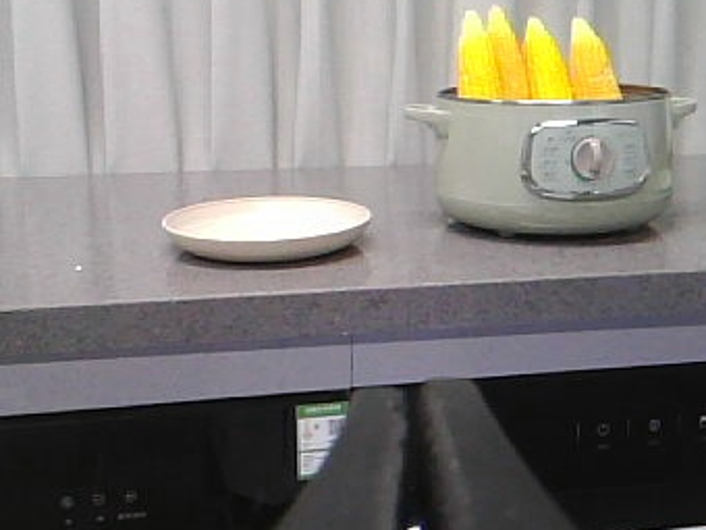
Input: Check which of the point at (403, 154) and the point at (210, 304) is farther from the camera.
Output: The point at (403, 154) is deeper.
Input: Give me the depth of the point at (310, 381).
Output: About 85.9 centimeters from the camera.
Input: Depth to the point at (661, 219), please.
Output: I'd estimate 106.2 centimeters.
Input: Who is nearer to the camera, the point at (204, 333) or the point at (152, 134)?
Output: The closer one is the point at (204, 333).
